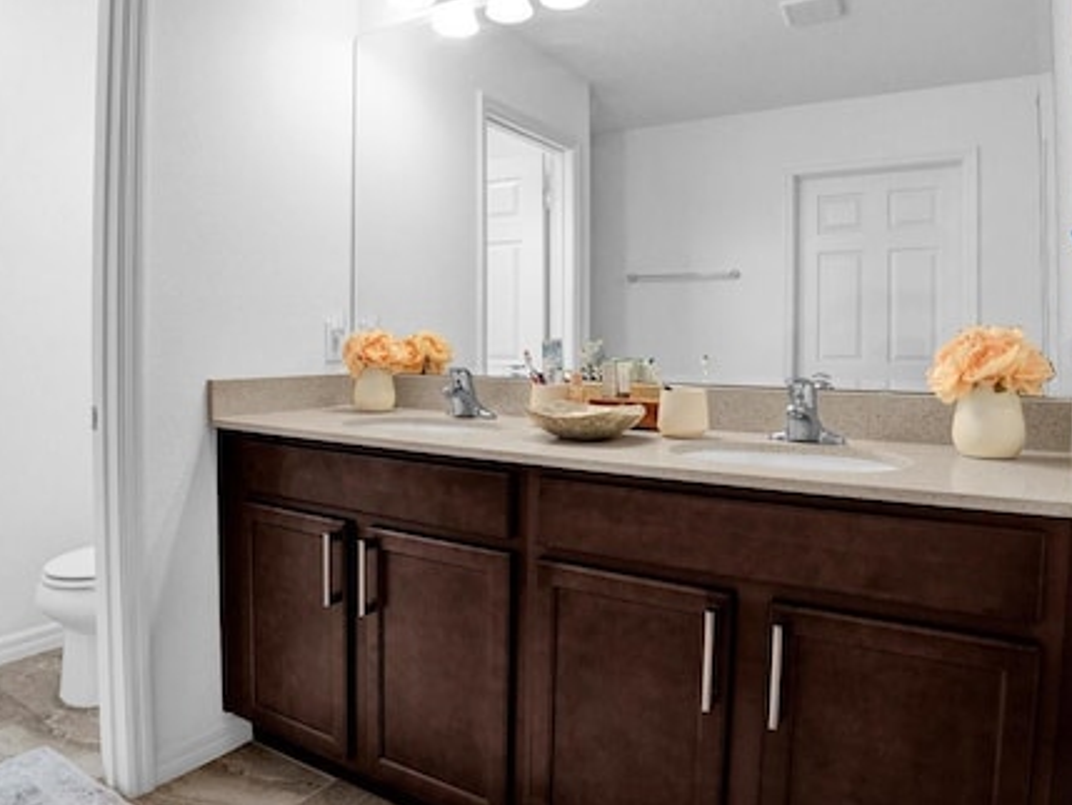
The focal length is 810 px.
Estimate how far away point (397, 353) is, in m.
2.326
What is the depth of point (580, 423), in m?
1.722
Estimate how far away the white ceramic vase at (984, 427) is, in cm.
144.9
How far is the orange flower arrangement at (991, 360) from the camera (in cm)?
142.6
